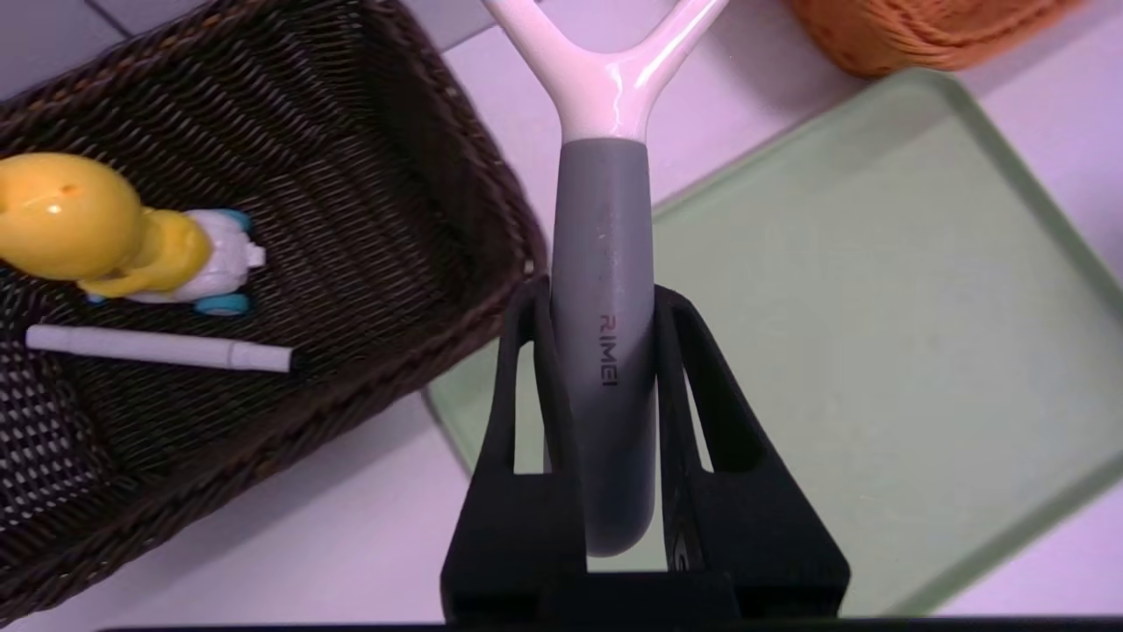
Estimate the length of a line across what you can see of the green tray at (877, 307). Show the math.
Physical size ≈ 27.3 cm
Edge pixels: (799, 129), (1031, 539)
Size in the image = √((1031 - 799)² + (539 - 129)²) = 471 px
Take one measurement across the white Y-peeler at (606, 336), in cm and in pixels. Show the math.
Physical size ≈ 8.8 cm
Edge pixels: (606, 53), (606, 555)
Size in the image = 555 - 53 = 502 px
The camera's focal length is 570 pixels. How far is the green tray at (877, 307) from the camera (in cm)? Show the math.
Distance from the camera = focal length × physical size / size in the image = 570 × 27.3 / 471 = 33.0 cm
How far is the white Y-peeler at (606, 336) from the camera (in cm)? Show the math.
Distance from the camera = focal length × physical size / size in the image = 570 × 8.8 / 502 = 10.0 cm
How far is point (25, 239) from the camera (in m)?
0.22
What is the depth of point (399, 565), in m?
0.32
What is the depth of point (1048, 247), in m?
0.34
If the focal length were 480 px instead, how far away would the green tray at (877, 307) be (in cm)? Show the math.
Distance from the camera = focal length × physical size / size in the image = 480 × 27.3 / 471 = 27.8 cm
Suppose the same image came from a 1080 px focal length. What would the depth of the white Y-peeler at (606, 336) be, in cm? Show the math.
Distance from the camera = focal length × physical size / size in the image = 1080 × 8.8 / 502 = 18.9 cm
